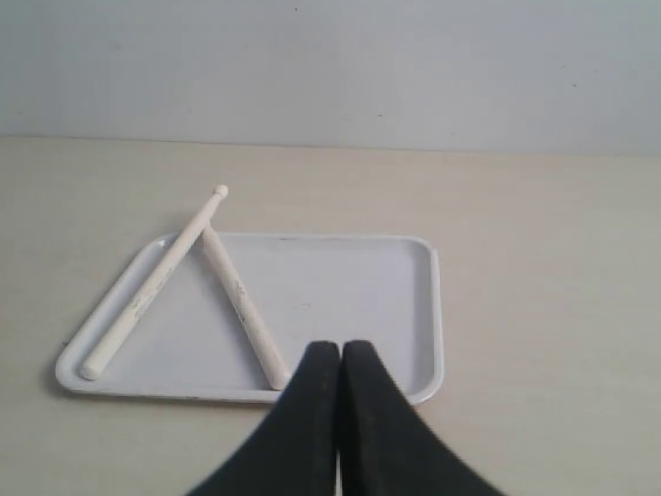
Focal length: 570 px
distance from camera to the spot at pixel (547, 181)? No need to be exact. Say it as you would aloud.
sixty-one centimetres
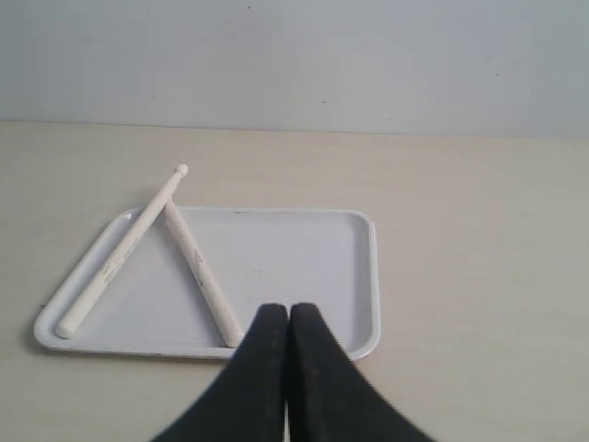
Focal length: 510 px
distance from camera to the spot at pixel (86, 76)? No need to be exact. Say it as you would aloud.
seventy-four centimetres
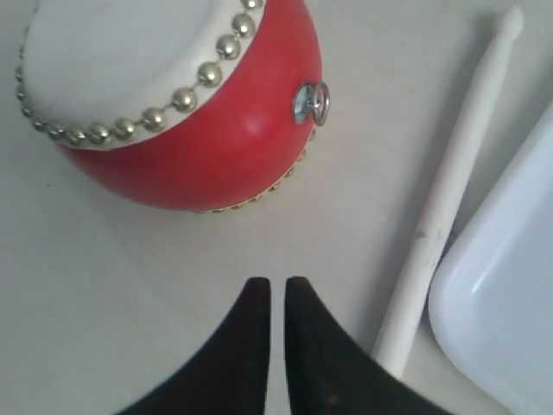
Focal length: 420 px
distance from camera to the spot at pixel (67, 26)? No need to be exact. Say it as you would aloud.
twenty centimetres
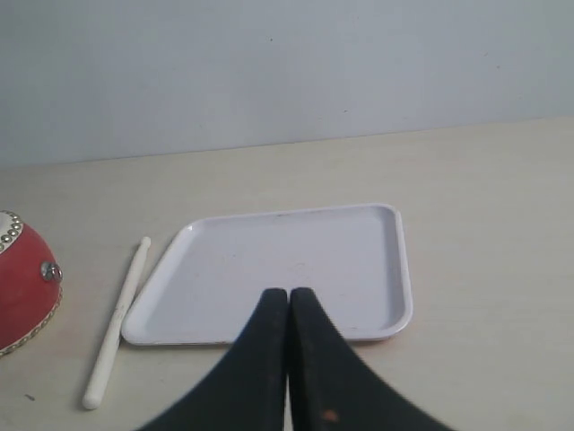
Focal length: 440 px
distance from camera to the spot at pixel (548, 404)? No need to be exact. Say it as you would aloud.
twenty-eight centimetres
